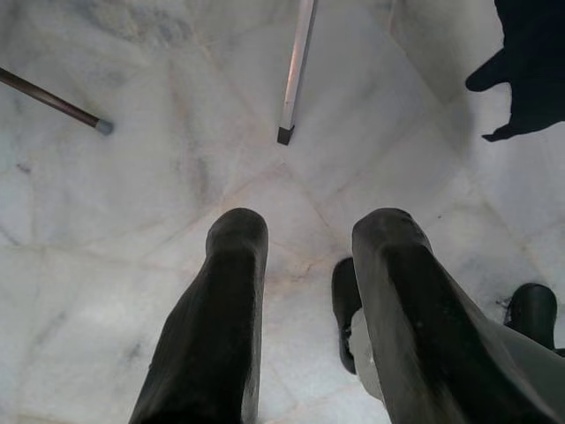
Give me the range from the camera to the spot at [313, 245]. 0.621 meters.
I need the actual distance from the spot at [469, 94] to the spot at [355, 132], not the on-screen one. 0.205 meters.
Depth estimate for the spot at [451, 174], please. 0.613 meters.
